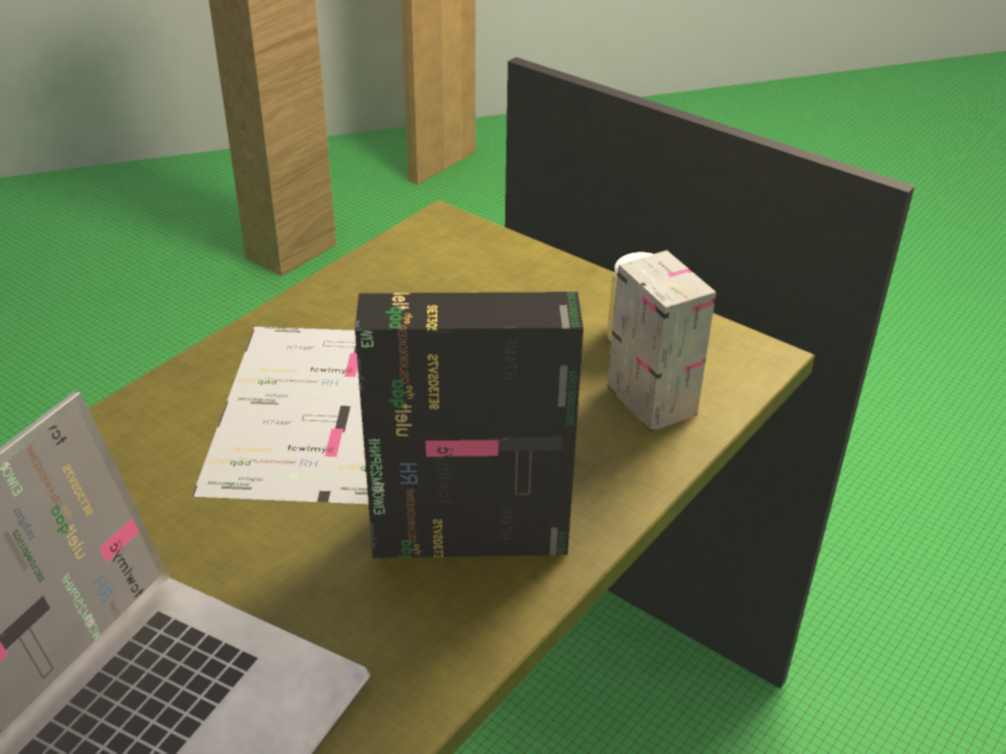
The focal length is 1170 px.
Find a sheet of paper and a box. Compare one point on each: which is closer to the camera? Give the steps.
Sheet of paper: at (291, 422), depth: about 128.8 cm
Box: at (469, 420), depth: about 102.8 cm
Compare the depths: 102.8 < 128.8
Answer: box
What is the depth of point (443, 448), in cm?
104.7
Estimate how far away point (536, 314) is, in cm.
98.4
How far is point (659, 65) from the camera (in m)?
3.81
